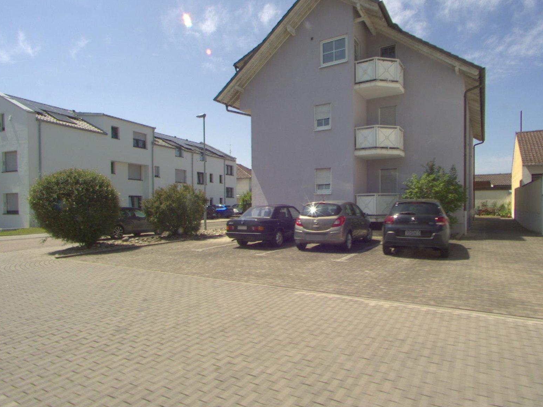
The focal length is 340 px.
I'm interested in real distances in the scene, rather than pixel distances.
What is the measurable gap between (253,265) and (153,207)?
7867 mm

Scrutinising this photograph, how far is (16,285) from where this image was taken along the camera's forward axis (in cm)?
671

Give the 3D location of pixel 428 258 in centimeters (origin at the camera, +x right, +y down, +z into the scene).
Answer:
(412, 138, 878)

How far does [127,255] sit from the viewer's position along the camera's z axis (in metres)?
10.2

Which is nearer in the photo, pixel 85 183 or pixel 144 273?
pixel 144 273

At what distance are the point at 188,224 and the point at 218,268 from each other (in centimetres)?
787

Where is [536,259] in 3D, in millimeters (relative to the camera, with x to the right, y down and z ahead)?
(6591, 1341, 8231)

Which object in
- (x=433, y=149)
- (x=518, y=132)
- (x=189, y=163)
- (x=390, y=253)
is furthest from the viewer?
(x=189, y=163)

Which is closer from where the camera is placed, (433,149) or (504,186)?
(433,149)

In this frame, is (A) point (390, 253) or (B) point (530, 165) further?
(B) point (530, 165)

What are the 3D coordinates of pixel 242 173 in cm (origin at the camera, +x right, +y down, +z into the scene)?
(-507, -513, 6087)

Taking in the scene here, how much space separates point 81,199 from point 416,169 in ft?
44.2

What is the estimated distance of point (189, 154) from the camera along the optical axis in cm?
3890

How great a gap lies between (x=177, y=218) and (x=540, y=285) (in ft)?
40.7

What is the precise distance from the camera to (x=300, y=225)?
10.3 m

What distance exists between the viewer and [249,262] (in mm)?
8610

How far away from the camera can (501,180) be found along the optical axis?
43285mm

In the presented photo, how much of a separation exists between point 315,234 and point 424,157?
27.0 ft

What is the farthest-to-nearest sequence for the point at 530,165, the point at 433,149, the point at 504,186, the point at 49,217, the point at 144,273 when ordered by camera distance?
the point at 504,186
the point at 530,165
the point at 433,149
the point at 49,217
the point at 144,273

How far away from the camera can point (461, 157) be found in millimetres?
14474

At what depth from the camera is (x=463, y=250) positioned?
9.92m

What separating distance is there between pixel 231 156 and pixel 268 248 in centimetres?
3745

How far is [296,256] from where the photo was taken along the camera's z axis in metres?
9.44
